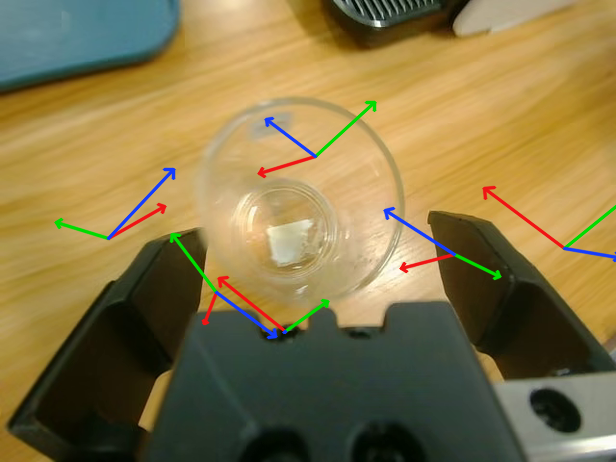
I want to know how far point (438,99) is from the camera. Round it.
around 21 centimetres
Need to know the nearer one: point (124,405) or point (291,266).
point (124,405)
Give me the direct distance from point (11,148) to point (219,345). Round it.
around 19 centimetres
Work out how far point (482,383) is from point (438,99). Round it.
around 22 centimetres
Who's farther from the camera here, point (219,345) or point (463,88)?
point (463,88)
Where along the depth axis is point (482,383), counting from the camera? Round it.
around 4 centimetres
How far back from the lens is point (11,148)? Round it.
around 15 centimetres
